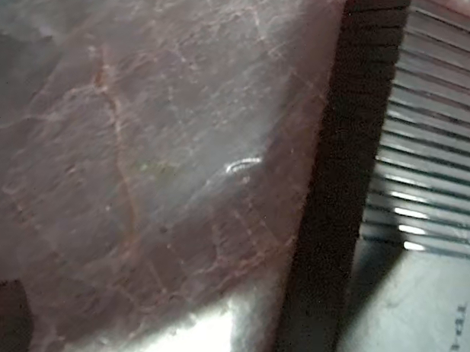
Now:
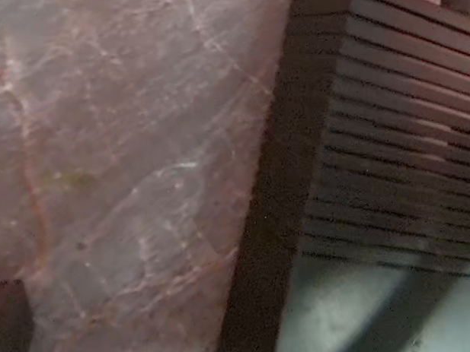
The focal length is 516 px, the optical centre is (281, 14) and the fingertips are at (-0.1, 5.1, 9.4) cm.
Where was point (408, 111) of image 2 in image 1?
[453, 116]
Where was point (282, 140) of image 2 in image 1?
[336, 140]
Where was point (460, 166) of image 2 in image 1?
out of view
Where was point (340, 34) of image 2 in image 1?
[395, 48]
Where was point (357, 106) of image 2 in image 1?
[409, 112]
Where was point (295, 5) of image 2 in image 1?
[347, 19]
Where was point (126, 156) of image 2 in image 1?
[201, 151]
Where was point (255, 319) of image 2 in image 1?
[315, 302]
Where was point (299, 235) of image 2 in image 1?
[359, 226]
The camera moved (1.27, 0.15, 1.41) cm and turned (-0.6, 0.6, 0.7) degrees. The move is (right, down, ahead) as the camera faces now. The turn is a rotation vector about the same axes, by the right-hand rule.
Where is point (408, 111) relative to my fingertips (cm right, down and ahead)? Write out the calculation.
Same point in image 1: (453, 116)
Lens distortion: small
Without the rotation = (453, 116) rotated by (0.6, -0.6, -0.7) degrees = (448, 108)
Disparity in x = 448 - 408 = 40 px
Pixels from centre = 448 - 281 = 167 px
Depth = (focal length * move right - pixels from centre * move ahead) / disparity = (516 * 1.27 - 167 * 1.41) / 40 = (655.32 - 235.47) / 40 = 419.85 / 40 = 10.5 cm
Right of the camera = (x - centre x) * depth / focal length = (408 - 281) * 10.5 / 516 = 2.6 cm
Down from the camera = (y - centre y) * depth / focal length = (111 - 14) * 10.5 / 516 = 2.0 cm
Offset = (right, down, depth) - fingertips = (2.6, 2.0, 10.5) - (-0.1, 5.1, 9.4) = (2.7, -3.1, 1.1) cm
If I closed now, would that point be between the fingertips? no
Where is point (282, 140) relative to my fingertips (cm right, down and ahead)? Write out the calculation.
Same point in image 1: (336, 140)
Lens distortion: small
Without the rotation = (336, 140) rotated by (0.6, -0.6, -0.7) degrees = (332, 134)
Disparity in x = 332 - 282 = 50 px
Pixels from centre = 332 - 281 = 51 px
Depth = (focal length * move right - pixels from centre * move ahead) / disparity = (516 * 1.27 - 51 * 1.41) / 50 = (655.32 - 71.91) / 50 = 583.41 / 50 = 11.7 cm
Right of the camera: about 0.0 cm
Down from the camera: about 2.7 cm
Offset = (right, down, depth) - fingertips = (0.0, 2.7, 11.7) - (-0.1, 5.1, 9.4) = (0.1, -2.4, 2.3) cm
If I closed now, would that point be between the fingertips? no
